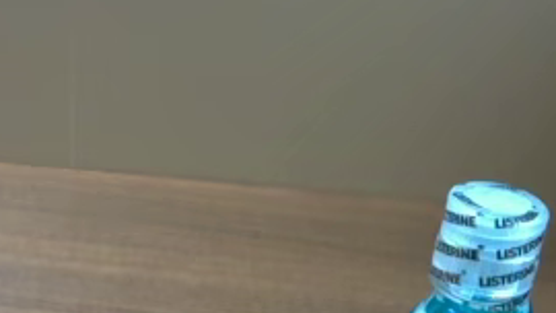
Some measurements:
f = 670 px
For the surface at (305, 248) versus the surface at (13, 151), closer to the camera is the surface at (305, 248).
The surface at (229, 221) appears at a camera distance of 56 cm.
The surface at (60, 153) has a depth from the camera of 63 cm.
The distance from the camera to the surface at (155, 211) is 57 cm.
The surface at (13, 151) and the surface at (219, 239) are 24 cm apart.
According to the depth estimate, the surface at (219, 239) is 53 cm from the camera.
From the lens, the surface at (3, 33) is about 59 cm away.
